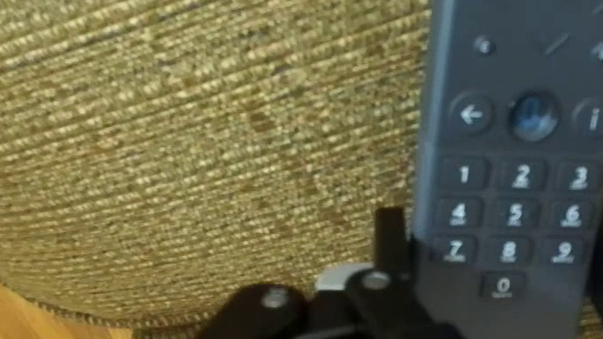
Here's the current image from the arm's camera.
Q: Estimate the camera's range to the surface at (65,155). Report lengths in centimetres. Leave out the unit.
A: 18.7
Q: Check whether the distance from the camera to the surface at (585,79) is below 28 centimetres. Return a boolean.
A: true
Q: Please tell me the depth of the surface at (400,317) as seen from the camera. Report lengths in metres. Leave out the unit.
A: 0.110
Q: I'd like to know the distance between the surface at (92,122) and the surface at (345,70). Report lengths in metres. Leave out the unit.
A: 0.069
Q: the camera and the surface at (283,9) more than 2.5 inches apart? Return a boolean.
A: true
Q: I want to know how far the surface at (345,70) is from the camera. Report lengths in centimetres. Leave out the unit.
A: 16.1
